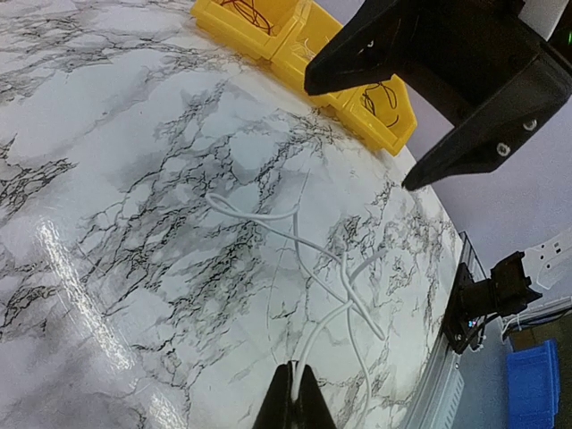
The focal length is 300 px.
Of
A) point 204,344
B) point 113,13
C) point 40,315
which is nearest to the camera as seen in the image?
point 40,315

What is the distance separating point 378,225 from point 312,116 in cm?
17.0

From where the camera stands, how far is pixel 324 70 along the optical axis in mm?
102

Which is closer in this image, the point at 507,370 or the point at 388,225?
the point at 388,225

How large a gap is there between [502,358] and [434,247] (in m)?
0.384

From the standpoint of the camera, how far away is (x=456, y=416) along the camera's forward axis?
0.342 metres

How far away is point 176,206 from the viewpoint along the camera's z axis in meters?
0.221

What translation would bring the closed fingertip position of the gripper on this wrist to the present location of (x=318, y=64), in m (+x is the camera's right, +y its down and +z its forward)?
(0.009, -0.109, 0.006)

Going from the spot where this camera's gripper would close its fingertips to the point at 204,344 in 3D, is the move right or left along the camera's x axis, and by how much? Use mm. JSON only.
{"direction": "left", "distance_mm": 62}

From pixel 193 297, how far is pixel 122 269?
0.054m

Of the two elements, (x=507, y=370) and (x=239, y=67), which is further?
(x=507, y=370)

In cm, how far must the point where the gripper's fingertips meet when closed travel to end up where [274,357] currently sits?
13.9

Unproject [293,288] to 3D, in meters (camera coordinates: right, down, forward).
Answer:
(0.002, 0.059, 0.260)

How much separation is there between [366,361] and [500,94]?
27.2cm

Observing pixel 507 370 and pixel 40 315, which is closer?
pixel 40 315

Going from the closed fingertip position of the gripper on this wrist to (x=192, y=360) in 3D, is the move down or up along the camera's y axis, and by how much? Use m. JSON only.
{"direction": "down", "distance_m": 0.042}

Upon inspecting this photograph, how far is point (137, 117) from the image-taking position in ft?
0.741

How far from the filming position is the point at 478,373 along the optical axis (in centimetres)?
43.2

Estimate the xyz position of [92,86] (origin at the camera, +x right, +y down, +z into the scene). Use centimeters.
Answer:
(-17.4, -11.7, 20.7)

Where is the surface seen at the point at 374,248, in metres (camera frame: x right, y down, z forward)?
(0.100, 0.035, 0.358)

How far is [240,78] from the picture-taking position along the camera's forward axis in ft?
1.089

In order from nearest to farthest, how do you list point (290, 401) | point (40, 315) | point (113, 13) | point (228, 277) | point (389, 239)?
point (290, 401) < point (40, 315) < point (228, 277) < point (113, 13) < point (389, 239)

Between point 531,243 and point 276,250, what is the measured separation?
2.043 feet

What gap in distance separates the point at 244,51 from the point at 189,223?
260 mm

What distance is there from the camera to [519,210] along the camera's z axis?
53.0 centimetres

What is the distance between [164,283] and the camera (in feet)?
0.629

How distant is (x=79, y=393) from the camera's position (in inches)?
5.01
